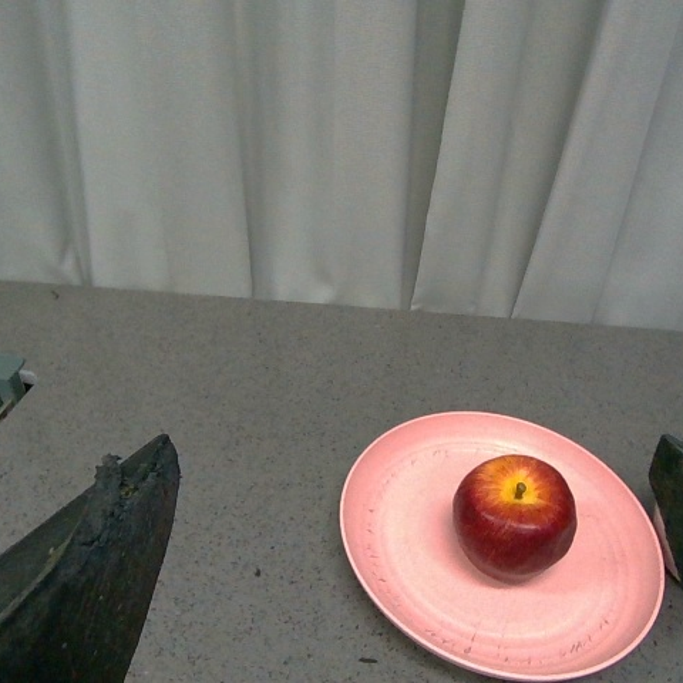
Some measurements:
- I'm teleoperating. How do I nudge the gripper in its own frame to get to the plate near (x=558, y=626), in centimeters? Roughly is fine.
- right 12 cm, then down 27 cm, then forward 15 cm
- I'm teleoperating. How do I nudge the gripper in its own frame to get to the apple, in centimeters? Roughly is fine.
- right 9 cm, then down 20 cm, then forward 19 cm
